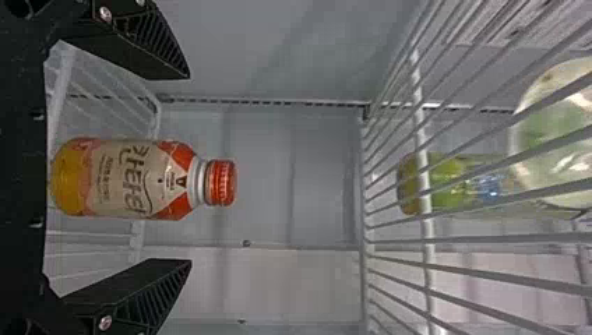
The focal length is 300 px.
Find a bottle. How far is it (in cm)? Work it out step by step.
Pixel: (120, 177)
Endpoints: (141, 218), (144, 142)
Size in pixels = √((144 − 141)² + (218 − 142)²) = 76 px
Physical size ≈ 5.7 cm
Distance = focal length × physical size / size in pixels = 300 × 5.7 / 76 = 22.5 cm
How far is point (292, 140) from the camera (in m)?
0.425
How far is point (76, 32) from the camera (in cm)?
12.0
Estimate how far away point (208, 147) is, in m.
0.417
